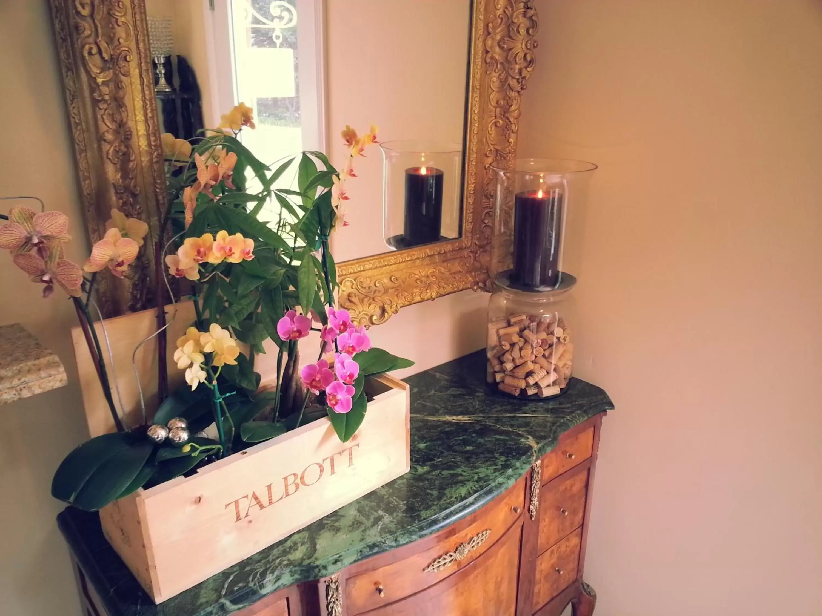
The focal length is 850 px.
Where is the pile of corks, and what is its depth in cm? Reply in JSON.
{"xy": [529, 354], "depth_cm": 160.4}
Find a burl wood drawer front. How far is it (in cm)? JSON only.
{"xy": [561, 507], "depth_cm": 165.2}
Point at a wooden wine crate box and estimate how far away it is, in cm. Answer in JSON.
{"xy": [243, 481], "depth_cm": 117.7}
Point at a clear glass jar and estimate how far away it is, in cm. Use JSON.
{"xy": [536, 219], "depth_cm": 154.5}
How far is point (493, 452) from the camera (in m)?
1.463
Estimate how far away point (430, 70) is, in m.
1.527
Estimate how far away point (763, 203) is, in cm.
145.1
